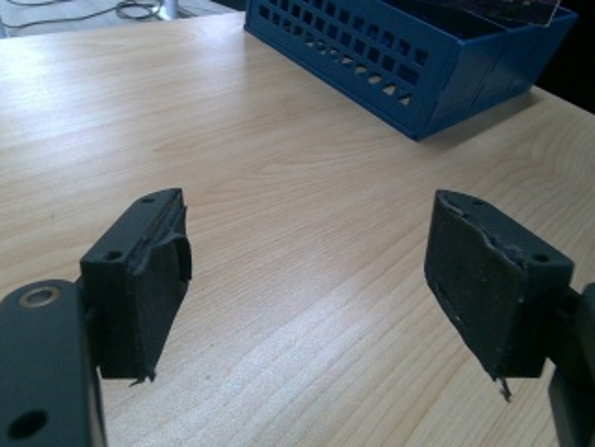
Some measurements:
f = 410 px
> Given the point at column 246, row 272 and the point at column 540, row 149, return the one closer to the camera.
The point at column 246, row 272, it seems.
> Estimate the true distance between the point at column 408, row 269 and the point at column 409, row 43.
The distance is about 20.0 centimetres.
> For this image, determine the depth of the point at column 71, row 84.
Maybe 32.2 centimetres.
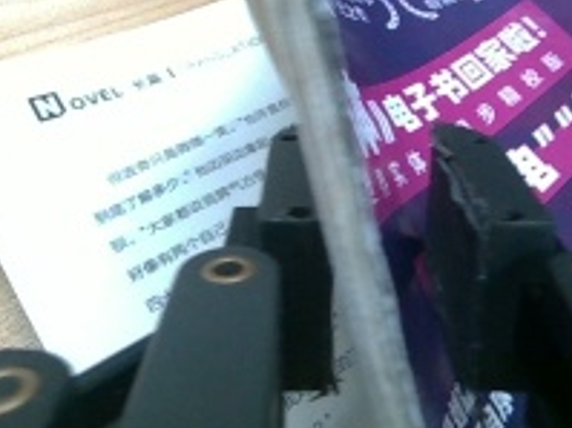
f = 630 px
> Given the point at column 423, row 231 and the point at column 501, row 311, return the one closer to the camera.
The point at column 501, row 311, it seems.
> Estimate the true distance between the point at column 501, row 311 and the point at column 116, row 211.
The distance is about 8.4 centimetres.
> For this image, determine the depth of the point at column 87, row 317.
Maybe 12.2 centimetres.
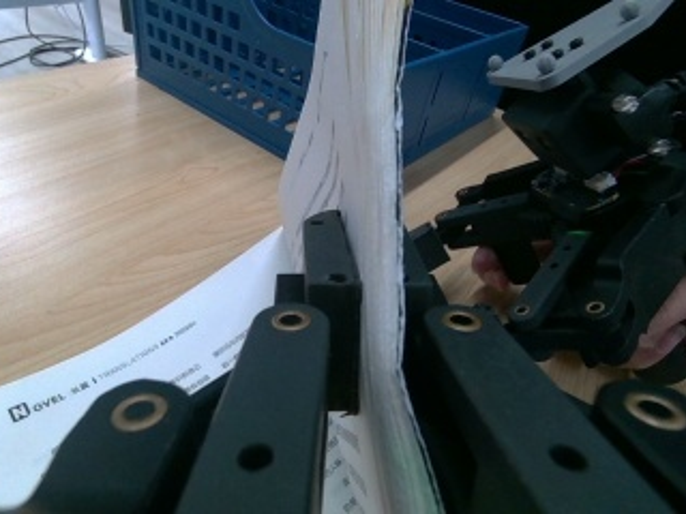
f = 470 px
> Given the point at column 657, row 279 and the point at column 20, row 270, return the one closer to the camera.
The point at column 657, row 279, it seems.
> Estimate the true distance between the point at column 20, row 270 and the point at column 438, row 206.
The distance is about 26.3 centimetres.
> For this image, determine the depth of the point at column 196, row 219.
Maybe 28.3 centimetres.
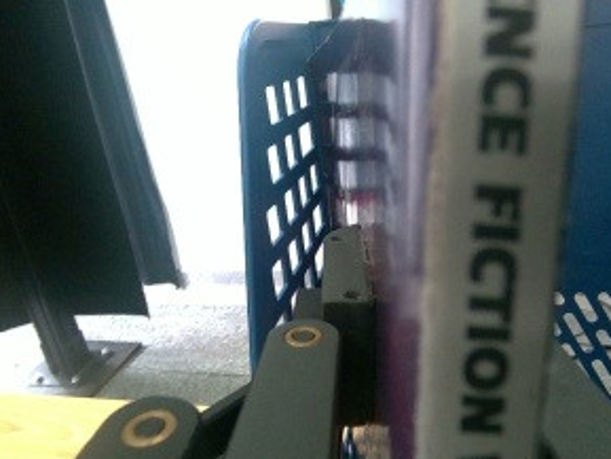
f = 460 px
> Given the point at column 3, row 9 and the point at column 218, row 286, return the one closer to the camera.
The point at column 3, row 9, it seems.
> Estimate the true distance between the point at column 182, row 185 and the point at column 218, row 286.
The distance is about 42.8 centimetres.
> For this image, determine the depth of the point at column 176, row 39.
Maybe 155.2 centimetres.
